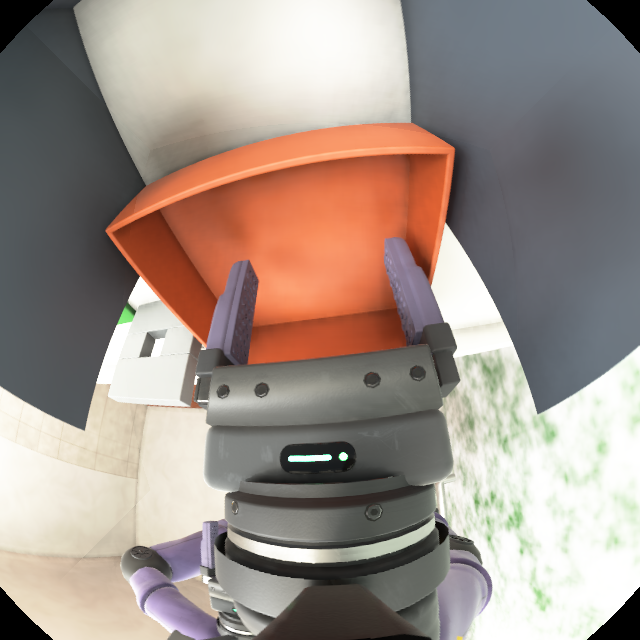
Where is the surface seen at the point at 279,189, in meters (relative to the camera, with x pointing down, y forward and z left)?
(-0.064, 0.111, 0.020)

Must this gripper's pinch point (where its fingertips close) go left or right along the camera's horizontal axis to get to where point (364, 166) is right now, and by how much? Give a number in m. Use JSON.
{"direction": "right", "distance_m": 0.022}

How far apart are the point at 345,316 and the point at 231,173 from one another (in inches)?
5.69

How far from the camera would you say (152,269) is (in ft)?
0.349

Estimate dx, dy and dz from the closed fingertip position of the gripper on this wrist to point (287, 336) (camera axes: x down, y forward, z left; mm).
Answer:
(44, 69, 24)

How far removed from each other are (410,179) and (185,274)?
0.451 feet

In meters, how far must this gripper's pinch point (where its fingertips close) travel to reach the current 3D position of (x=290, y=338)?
0.084

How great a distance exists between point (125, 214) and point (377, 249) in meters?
0.136

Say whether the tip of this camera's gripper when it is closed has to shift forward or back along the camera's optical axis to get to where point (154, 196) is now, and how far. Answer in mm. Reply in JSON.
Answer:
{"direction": "back", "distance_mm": 48}

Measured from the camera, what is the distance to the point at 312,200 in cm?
11.8

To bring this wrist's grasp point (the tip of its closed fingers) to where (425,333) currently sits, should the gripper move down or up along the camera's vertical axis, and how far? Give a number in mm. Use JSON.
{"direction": "down", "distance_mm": 36}

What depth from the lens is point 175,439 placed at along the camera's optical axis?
2910 mm

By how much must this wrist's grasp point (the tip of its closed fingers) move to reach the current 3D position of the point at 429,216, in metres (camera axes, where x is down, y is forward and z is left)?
(-0.013, -0.032, -0.048)

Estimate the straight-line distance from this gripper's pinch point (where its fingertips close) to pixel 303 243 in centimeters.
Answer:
2.1

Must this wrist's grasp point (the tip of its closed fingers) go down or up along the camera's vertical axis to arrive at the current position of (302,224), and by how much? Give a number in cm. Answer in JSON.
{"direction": "up", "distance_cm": 2.1}

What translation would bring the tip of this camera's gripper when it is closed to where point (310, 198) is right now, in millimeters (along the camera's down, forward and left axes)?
(-30, -10, 4)

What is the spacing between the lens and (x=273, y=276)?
0.161 meters

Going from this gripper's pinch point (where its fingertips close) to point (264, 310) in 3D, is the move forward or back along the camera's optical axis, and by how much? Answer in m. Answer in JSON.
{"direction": "forward", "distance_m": 0.063}

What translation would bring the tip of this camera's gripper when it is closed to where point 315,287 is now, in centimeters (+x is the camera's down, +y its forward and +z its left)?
(0.9, 4.5, 0.2)

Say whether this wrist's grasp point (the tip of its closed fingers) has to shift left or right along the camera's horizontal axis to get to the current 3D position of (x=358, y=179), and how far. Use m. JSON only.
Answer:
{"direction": "right", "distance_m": 0.020}
